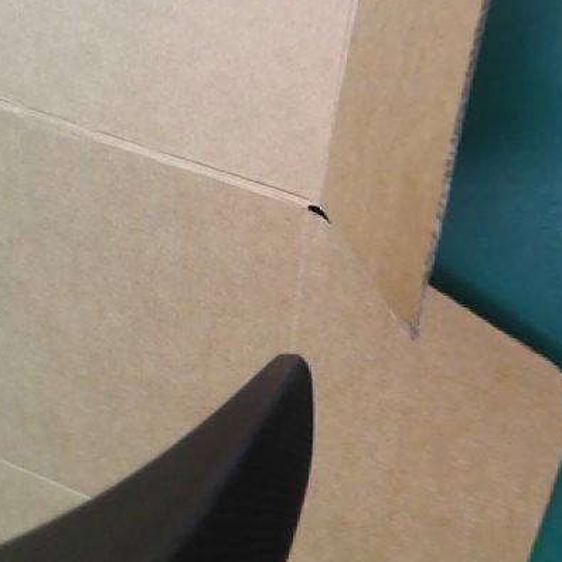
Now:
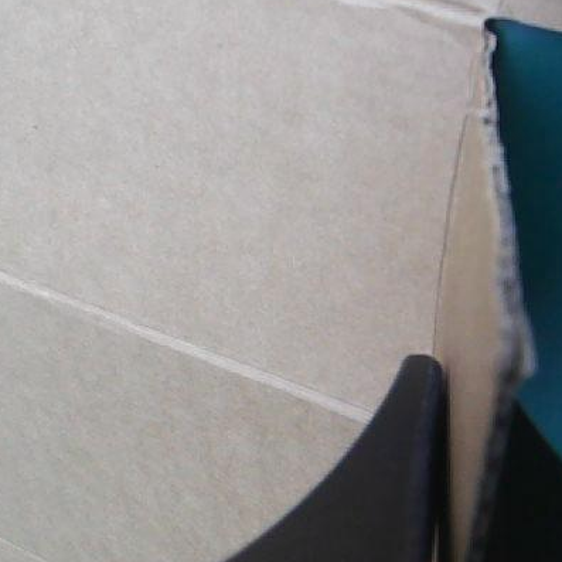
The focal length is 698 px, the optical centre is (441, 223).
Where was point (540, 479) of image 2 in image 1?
on the gripper
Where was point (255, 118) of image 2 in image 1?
out of view
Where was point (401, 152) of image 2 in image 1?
out of view
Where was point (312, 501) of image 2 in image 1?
on the gripper
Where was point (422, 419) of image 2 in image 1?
on the gripper
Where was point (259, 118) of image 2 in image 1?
out of view
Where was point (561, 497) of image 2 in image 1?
on the gripper
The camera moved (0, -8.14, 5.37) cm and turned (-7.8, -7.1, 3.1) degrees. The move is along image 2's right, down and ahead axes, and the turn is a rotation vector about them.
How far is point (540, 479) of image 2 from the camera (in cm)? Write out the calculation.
In image 1: it moves with the camera, so can't triangulate
Estimated depth ≈ 8.1 cm
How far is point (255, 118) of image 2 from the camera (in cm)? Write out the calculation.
In image 1: out of view, so can't triangulate
Estimated depth ≈ 15.5 cm
